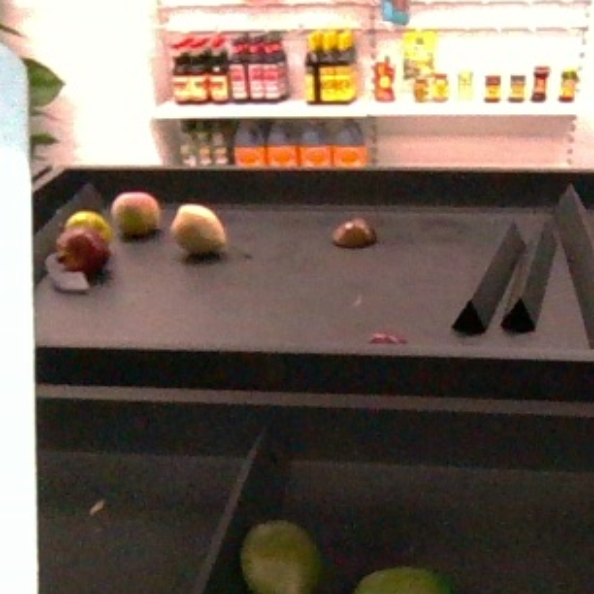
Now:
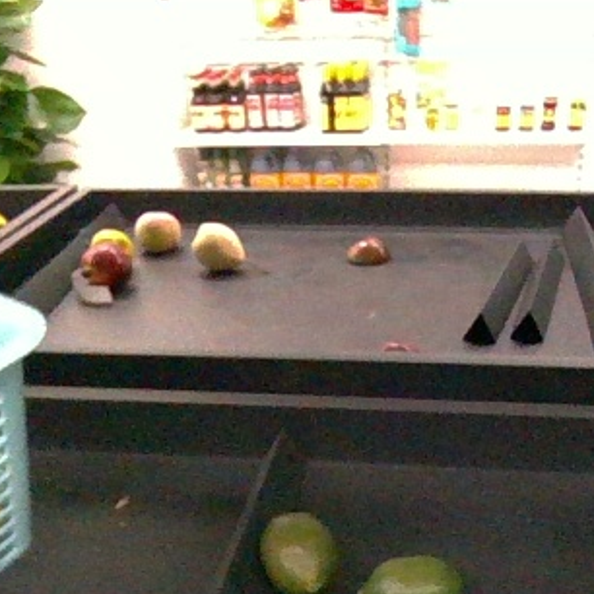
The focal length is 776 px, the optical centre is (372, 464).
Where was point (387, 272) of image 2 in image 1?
[373, 256]
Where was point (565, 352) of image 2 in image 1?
[558, 343]
